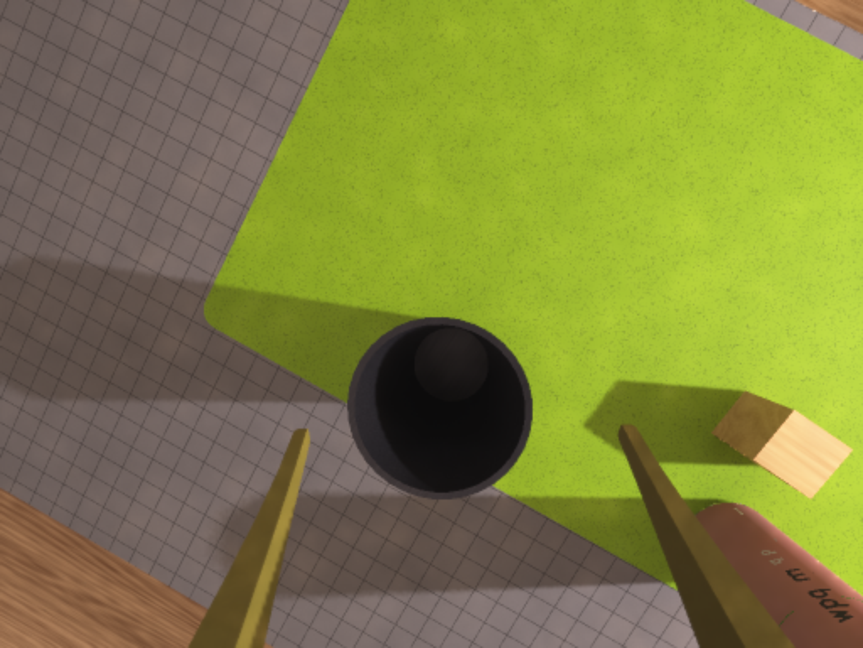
1. Work out how far the block is from the camera's viewpoint. No need to be exact. Answer in a sentence.
It's about 240 millimetres away.
2. Give the lateral move that would center the gripper on the block. No need to be exact. Tell me briefly.
172 millimetres right or so.
3. What is the forward (approach-axis) distance from the jaw tips to pixel x=150, y=5? No need to be exact. Answer in a sentence.
It's 265 millimetres.
4. how much left or right till im lined up with the can
No need to be exact. Tell me briefly.
For the can: 153 millimetres right.
5. Relative to where the hand is now, is pixel x=150, y=5 left or right? Tell me briefly.
Easy: left.
6. Relative to where the hand is now, is pixel x=182, y=513 left or right? Tell me briefly.
Left!
7. Euclidean distance, fingertips → the cup? No need to be exact. Tell me briefly.
Around 150 millimetres, I'd say.
